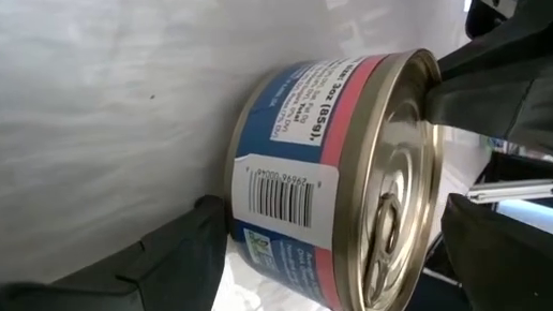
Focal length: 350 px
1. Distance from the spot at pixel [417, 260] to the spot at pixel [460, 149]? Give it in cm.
around 24.9 centimeters
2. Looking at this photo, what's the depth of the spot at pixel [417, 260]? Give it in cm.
around 13.2 centimeters
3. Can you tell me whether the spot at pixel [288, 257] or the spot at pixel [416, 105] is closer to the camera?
the spot at pixel [288, 257]
